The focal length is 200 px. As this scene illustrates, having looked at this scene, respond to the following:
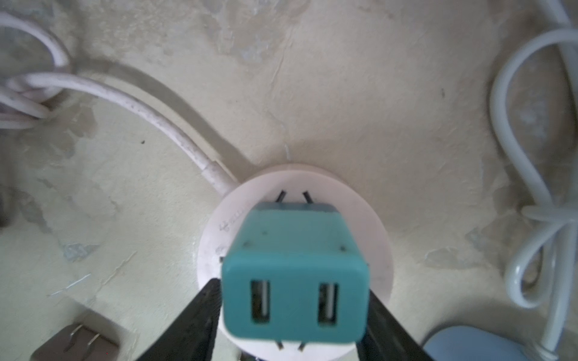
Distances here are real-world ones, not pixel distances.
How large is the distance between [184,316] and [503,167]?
0.575 feet

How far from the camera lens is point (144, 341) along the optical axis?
14.8 centimetres

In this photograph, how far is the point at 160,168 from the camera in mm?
128

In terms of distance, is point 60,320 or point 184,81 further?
point 60,320

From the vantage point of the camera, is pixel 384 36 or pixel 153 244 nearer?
pixel 384 36

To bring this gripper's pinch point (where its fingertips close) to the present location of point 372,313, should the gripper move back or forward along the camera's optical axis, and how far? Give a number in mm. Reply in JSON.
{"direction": "back", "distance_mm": 21}

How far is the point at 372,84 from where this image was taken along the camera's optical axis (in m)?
0.115

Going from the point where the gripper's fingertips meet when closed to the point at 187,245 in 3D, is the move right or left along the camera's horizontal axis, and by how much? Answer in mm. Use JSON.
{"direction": "left", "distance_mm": 64}

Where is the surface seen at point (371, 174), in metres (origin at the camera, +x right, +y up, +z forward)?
(0.052, 0.002, 0.122)

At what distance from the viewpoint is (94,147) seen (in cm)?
12.9

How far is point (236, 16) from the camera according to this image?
0.113m

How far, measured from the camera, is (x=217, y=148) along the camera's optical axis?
12.4 cm

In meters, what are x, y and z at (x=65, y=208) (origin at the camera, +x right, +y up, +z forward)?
(-0.147, -0.019, 0.136)

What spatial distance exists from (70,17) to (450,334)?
0.289 m

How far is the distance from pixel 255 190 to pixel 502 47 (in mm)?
149

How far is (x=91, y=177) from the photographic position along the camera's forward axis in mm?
132

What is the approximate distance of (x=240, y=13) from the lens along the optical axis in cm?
11.3

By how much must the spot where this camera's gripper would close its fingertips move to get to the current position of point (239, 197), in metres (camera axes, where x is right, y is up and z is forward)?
(-0.021, 0.042, 0.004)

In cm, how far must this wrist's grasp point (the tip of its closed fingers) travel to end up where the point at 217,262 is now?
3.6

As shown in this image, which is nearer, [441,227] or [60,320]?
[441,227]

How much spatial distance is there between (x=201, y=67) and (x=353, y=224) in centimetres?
11.7

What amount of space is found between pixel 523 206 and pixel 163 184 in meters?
0.219

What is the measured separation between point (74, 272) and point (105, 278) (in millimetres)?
23

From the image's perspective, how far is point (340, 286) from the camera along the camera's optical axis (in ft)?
0.171

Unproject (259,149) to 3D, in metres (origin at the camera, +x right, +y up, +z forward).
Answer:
(-0.016, 0.016, 0.123)
